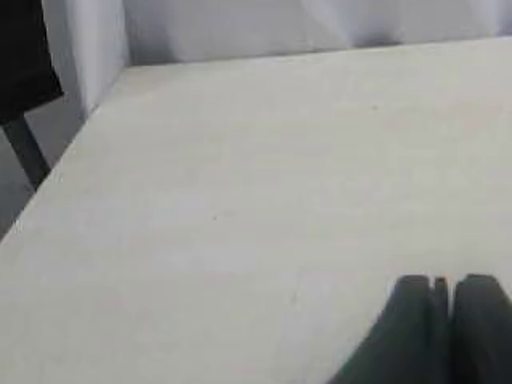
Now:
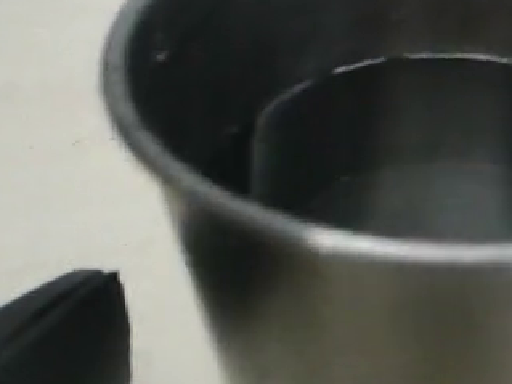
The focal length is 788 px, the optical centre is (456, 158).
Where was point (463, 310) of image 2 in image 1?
out of view
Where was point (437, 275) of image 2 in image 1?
out of view
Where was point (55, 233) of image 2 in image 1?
[445, 184]
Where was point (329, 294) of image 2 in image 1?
out of view
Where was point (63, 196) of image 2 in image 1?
[447, 167]
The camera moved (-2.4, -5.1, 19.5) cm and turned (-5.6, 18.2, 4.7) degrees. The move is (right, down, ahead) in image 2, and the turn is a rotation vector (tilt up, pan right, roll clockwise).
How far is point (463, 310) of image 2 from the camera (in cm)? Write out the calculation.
Same point in image 1: out of view, so can't triangulate
Depth: about 7.8 cm
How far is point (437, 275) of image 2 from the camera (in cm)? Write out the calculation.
Same point in image 1: out of view, so can't triangulate
Depth: about 7.5 cm
